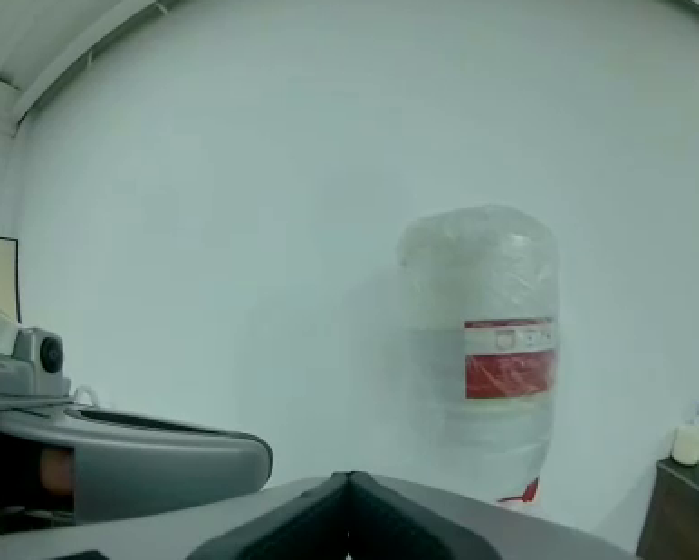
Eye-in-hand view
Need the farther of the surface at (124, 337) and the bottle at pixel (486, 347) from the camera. The more distant is the surface at (124, 337).
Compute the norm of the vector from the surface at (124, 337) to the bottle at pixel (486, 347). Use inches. Just about 37.6 in.
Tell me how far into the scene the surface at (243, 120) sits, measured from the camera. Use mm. Around 728 mm.
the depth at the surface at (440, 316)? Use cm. Depth: 34.8 cm.
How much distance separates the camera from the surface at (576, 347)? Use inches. 19.4 in.
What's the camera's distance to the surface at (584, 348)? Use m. That's 0.488 m.
